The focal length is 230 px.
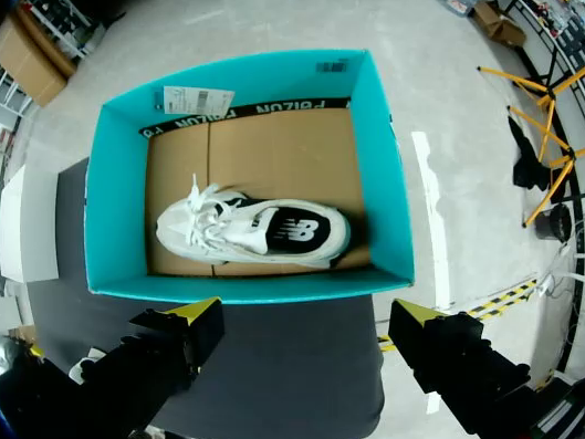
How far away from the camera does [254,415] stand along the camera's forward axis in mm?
337

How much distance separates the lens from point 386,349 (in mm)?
1066

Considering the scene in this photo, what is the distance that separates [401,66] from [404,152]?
2.169ft

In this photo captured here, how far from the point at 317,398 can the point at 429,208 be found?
1.117 meters

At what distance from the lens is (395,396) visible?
1.029 meters

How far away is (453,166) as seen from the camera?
3.690 feet

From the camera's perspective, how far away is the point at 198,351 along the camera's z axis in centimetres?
7.7

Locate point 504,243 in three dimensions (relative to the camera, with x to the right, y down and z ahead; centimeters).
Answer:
(137.4, 16.1, 105.1)

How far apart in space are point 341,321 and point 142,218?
39.2cm

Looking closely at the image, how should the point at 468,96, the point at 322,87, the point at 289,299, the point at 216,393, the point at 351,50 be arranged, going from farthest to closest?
the point at 468,96, the point at 216,393, the point at 322,87, the point at 351,50, the point at 289,299

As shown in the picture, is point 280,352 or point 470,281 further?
point 470,281

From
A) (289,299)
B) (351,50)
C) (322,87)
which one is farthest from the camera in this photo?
(322,87)

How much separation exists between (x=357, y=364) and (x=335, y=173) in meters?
0.328

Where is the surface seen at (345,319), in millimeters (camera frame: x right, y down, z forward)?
(83, 160, 346)

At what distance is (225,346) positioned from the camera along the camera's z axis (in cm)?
35.4

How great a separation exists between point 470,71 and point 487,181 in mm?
949

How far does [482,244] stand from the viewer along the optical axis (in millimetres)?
1069

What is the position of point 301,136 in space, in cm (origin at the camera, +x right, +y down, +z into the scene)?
(1.3, -13.8, 37.5)

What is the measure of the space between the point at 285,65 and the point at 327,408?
56.4 centimetres

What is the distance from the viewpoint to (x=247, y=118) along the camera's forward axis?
38.4 centimetres

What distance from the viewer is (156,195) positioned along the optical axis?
38.2 centimetres

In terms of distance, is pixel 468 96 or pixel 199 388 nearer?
pixel 199 388

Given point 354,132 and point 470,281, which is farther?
point 470,281
